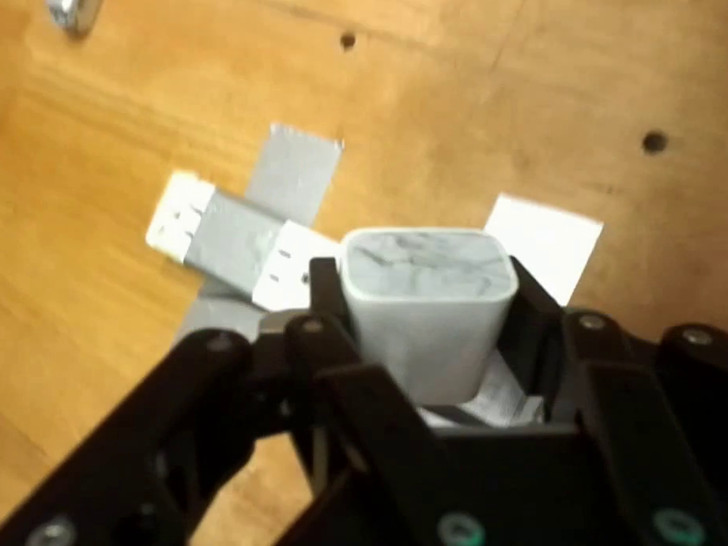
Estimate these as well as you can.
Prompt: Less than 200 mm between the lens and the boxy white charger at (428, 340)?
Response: Yes

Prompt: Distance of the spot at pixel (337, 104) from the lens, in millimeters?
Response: 318 mm

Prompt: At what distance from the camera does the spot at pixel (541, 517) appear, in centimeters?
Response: 8 cm

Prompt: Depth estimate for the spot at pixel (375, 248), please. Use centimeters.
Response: 15 cm

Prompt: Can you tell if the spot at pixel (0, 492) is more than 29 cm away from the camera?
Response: Yes

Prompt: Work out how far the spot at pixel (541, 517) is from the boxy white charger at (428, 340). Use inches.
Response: 3 in

